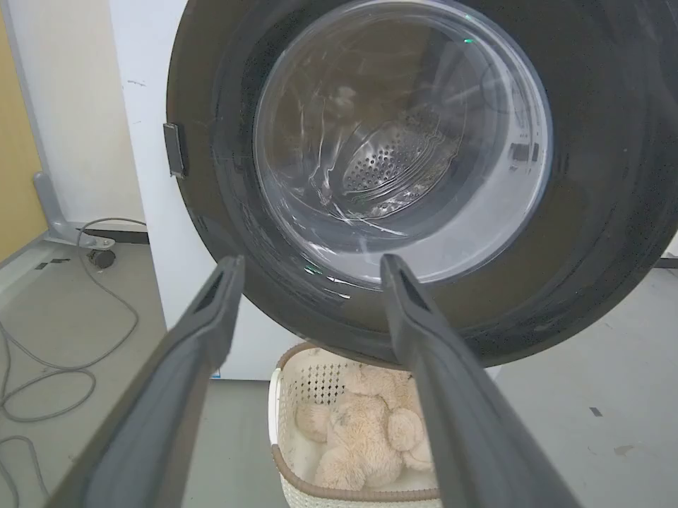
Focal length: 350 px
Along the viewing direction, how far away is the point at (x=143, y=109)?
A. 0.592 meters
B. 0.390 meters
B
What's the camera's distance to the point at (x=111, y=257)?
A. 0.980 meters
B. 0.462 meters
A
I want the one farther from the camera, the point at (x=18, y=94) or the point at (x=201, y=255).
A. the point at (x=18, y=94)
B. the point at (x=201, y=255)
A
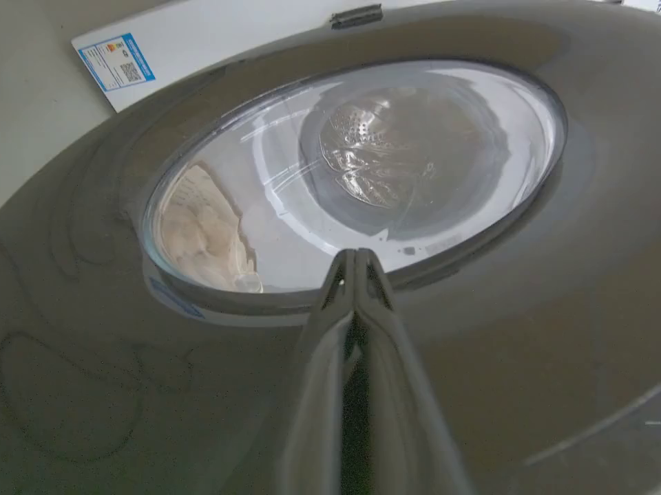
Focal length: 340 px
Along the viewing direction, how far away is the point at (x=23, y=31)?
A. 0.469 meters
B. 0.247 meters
A
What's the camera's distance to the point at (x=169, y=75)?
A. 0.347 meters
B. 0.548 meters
B
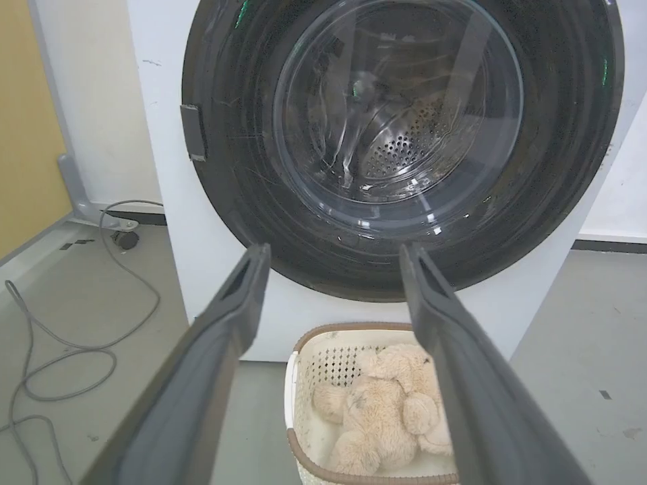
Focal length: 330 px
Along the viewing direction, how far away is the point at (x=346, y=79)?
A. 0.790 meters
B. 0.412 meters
B
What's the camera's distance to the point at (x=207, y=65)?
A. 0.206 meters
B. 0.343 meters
B
